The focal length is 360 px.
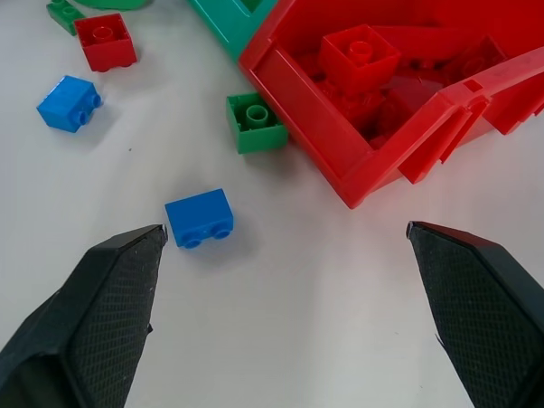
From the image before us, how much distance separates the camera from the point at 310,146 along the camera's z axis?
188 millimetres

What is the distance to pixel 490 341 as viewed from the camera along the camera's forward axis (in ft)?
0.219

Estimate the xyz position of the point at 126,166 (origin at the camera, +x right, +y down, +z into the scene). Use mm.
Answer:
(-88, -23, 217)

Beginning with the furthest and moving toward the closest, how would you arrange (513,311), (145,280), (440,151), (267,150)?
(267,150), (440,151), (145,280), (513,311)

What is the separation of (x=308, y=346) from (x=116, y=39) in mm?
238

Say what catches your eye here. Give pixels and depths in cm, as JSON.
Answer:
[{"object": "blue block", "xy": [201, 218], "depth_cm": 17.6}]

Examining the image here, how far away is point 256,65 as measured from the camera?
0.208m

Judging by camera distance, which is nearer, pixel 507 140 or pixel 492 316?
pixel 492 316

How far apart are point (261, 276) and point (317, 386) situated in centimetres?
6.0

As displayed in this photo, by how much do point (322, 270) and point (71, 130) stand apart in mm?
173

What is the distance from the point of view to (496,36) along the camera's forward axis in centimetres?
23.5

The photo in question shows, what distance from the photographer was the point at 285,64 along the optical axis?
0.646ft

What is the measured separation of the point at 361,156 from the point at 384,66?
0.064m

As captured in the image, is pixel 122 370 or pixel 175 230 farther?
pixel 175 230

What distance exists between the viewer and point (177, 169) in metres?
0.219

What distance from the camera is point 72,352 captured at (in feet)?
0.187

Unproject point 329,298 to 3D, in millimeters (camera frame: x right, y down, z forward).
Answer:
(31, 51, 190)

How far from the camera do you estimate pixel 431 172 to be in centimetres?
22.9
